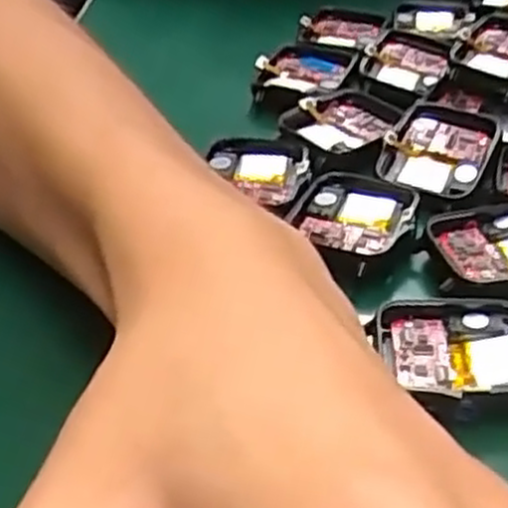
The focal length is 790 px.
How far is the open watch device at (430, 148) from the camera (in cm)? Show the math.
Edges: (387, 132), (484, 178)
Actual size ≈ 3.8 cm
Size in the image = sqrt((484 - 387)^2 + (178 - 132)^2) = 107 px
Depth = focal length * actual size / size in the image = 790 * 3.8 / 107 = 28.1 cm
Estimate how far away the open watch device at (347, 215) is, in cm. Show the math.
Edges: (293, 211), (414, 236)
Actual size ≈ 4.0 cm
Size in the image = sqrt((414 - 293)^2 + (236 - 211)^2) = 124 px
Depth = focal length * actual size / size in the image = 790 * 4.0 / 124 = 25.5 cm
